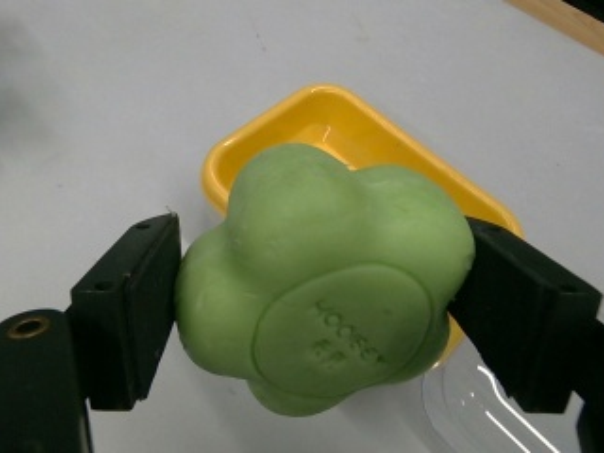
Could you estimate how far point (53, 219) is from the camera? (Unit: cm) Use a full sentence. From the lens, point (53, 219) is about 19.6 centimeters away.
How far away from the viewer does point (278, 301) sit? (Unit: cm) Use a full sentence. Looking through the camera, point (278, 301) is about 7.4 centimeters away.
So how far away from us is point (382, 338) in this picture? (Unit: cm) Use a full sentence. Point (382, 338) appears at a camera distance of 8.0 centimeters.
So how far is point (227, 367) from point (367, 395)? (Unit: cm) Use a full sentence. Measured in 3D, the distance from point (227, 367) to point (367, 395) is 11.4 centimeters.
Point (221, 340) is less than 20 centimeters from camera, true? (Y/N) Y.
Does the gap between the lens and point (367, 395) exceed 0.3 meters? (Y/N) N.
